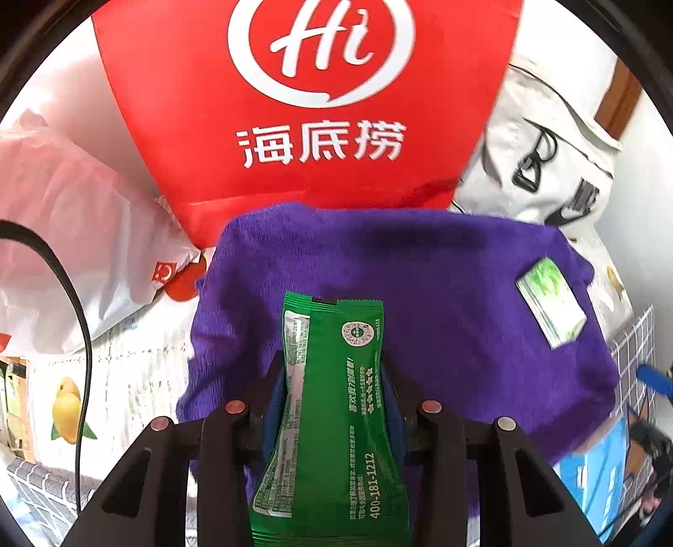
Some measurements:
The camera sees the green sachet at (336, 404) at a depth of 91 mm.
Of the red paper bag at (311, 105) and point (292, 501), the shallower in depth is point (292, 501).
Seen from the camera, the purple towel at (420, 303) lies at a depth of 185 mm.
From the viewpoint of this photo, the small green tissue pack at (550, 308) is 166 mm away.
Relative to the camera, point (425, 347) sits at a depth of 170 mm.
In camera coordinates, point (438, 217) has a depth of 184 mm.
